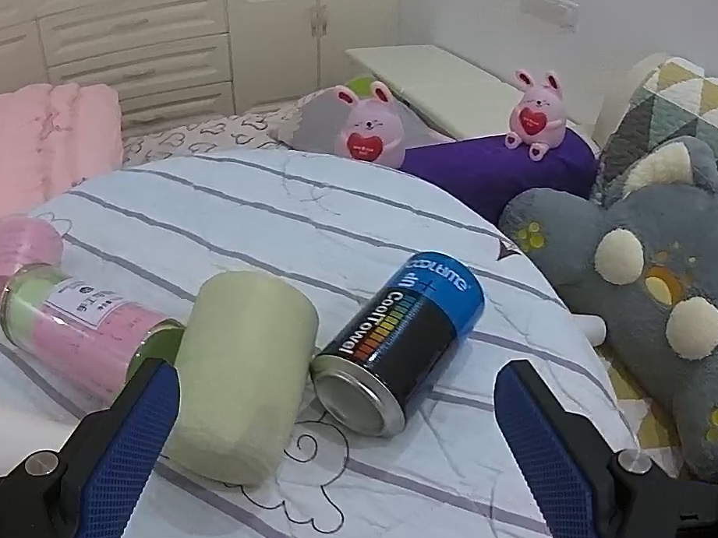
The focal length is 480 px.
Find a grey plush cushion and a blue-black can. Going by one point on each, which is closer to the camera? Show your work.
Grey plush cushion: pixel (680, 300), depth ≈ 57.7 cm
Blue-black can: pixel (397, 342), depth ≈ 25.0 cm
Comparison: 25.0 < 57.7
Closer to the camera: blue-black can
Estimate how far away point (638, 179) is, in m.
0.711
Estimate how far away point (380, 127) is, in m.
0.719
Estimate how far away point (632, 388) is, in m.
0.642
